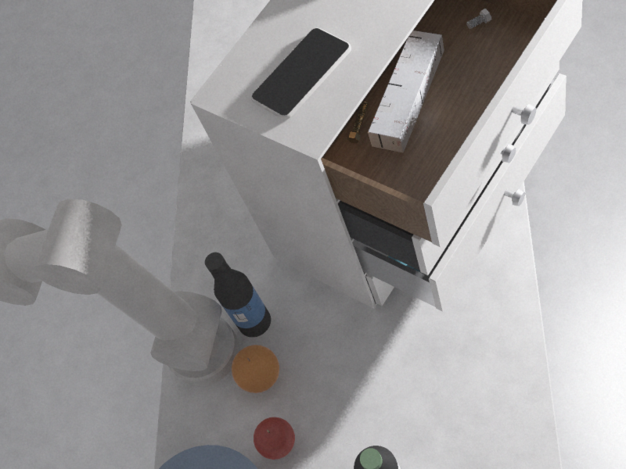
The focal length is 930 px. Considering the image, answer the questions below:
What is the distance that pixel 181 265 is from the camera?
170.8 cm

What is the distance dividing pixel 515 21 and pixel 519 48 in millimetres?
51

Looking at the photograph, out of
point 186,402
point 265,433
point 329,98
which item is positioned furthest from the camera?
point 186,402

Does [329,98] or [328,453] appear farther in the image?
[328,453]

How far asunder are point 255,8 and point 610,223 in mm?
1125

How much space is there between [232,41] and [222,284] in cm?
69.3

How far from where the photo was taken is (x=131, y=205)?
2.832 m

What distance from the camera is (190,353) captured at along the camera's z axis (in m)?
1.468

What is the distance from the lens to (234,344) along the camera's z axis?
157.1 cm

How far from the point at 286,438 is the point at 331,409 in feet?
0.328

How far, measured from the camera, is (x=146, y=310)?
4.585 feet

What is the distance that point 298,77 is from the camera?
125.2 cm

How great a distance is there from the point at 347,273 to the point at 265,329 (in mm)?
194

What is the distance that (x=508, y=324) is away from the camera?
1516mm

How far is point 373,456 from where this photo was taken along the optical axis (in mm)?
1311

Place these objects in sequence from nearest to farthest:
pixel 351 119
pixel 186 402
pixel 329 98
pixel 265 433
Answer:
pixel 329 98
pixel 351 119
pixel 265 433
pixel 186 402

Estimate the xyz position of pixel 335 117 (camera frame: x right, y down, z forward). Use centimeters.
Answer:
(2.9, -15.3, 121.6)

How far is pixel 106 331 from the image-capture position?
263.5 cm

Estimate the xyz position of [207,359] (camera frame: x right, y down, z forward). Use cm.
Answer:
(-17.0, 20.1, 150.0)

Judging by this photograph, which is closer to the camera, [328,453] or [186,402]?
[328,453]

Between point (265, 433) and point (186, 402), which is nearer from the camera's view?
point (265, 433)

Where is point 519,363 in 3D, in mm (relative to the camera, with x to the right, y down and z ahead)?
(329, 206, 1480)

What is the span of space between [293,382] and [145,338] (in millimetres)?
1137
